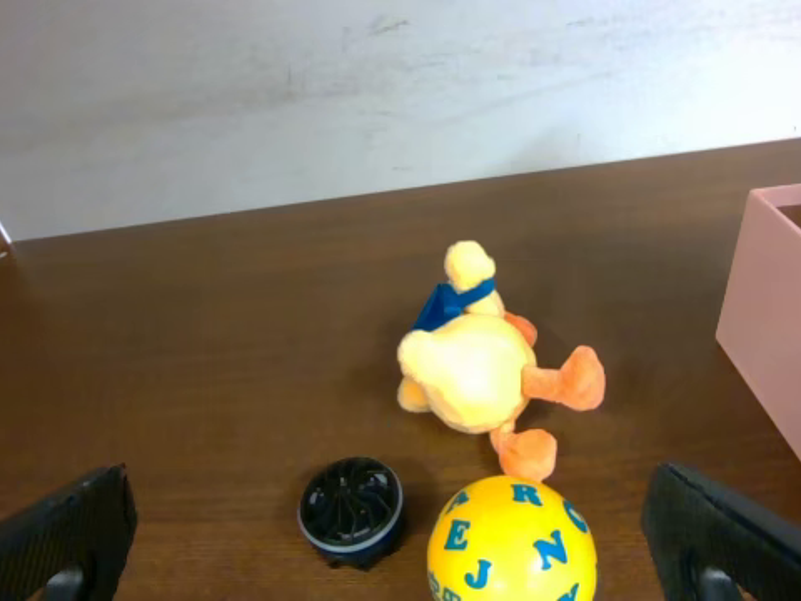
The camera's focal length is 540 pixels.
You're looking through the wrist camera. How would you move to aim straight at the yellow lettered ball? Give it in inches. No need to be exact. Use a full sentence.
Before approaching the yellow lettered ball, the arm must first move 2 inches right and 4 inches down.
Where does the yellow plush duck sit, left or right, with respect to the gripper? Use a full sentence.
The yellow plush duck is positioned to the gripper's right.
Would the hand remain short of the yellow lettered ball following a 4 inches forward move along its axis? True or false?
False.
